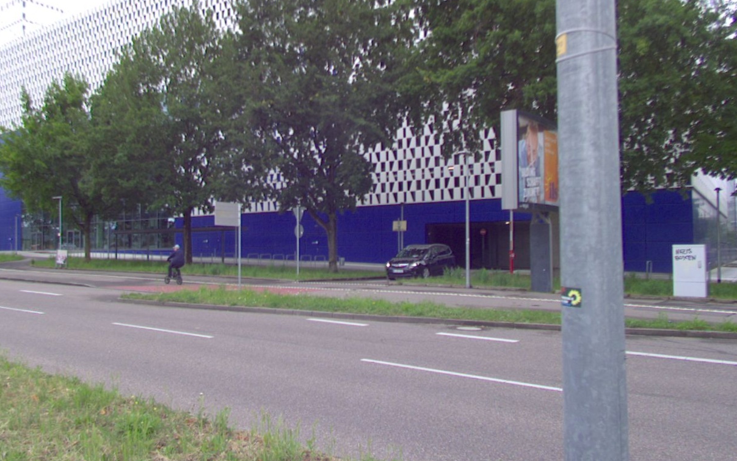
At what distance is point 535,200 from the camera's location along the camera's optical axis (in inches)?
758

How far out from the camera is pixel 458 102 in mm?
26322

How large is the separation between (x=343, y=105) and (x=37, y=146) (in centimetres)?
2748

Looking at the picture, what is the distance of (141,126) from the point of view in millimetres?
33175

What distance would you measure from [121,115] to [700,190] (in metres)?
34.7

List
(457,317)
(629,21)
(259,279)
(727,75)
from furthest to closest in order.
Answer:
(259,279), (727,75), (457,317), (629,21)

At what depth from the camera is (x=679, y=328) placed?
12178 mm

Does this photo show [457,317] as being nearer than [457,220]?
Yes

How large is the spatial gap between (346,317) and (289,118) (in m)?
19.3

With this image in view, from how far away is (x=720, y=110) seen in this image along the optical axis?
21.4 metres

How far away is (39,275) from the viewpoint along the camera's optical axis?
33.3 metres

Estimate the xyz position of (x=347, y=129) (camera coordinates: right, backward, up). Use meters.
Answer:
(-1.00, -27.12, 4.35)

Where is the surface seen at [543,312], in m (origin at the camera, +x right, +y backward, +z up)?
(3.74, -13.84, -1.73)

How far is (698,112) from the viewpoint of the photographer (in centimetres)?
2533

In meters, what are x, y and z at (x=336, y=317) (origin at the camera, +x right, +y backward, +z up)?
(-0.76, -13.68, -1.90)

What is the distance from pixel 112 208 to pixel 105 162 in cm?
1195

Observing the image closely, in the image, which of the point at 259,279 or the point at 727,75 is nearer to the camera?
the point at 727,75

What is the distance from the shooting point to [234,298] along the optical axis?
15.7 m

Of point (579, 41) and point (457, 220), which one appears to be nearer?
point (579, 41)

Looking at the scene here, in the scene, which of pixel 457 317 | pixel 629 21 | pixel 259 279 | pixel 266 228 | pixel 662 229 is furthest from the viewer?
pixel 266 228

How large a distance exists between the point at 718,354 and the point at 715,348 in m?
0.63

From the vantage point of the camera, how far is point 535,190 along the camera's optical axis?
19.3m

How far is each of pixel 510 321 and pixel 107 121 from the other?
37.5m
